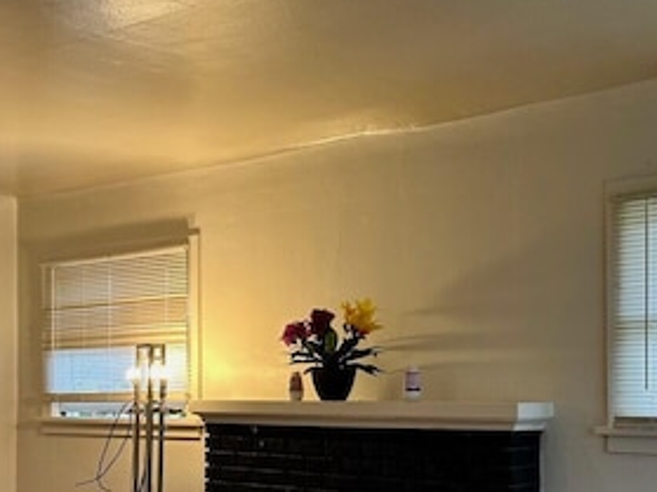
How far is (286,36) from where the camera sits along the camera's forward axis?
339 centimetres

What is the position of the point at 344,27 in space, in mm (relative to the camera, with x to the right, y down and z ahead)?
(57, -660, 3292)

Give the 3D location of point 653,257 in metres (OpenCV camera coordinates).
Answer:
(1.17, 0.04, 3.69)

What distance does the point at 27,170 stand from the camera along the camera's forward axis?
552 cm

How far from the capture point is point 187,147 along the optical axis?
4.96 meters

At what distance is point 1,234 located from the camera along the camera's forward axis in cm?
626

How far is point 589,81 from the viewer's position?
3795 millimetres

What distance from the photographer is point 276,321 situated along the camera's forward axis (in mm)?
4970

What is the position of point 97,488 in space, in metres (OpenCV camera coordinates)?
(-1.24, 1.31, 5.69)

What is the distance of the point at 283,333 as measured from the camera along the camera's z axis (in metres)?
4.78

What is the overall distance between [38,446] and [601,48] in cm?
406

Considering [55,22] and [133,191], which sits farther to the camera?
[133,191]

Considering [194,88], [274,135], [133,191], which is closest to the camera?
[194,88]

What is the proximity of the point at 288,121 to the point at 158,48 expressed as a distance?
1.03 meters

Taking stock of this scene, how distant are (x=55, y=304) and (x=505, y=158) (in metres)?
3.02

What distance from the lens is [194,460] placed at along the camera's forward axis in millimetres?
5233

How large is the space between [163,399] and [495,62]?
2.39m

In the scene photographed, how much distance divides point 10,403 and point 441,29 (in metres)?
3.98

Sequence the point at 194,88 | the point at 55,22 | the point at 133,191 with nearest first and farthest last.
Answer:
the point at 55,22 < the point at 194,88 < the point at 133,191

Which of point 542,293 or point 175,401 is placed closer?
point 542,293

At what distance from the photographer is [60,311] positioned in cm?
607

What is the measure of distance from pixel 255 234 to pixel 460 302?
1249 mm
